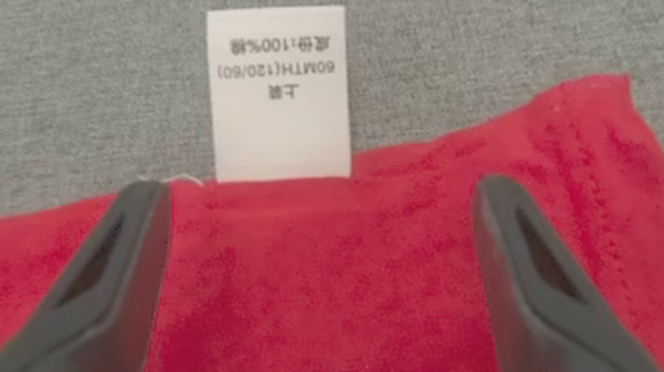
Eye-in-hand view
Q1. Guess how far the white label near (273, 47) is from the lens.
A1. 13.9cm

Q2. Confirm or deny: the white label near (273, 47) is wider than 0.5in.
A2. yes

